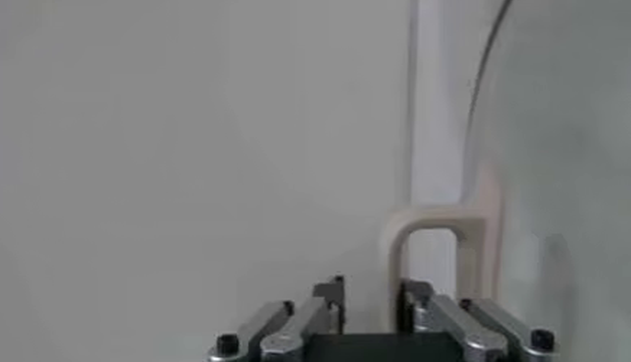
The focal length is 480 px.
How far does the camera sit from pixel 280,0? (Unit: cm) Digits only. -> 52.1
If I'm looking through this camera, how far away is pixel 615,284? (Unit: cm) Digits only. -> 17.5
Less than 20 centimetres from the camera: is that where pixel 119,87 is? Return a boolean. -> false
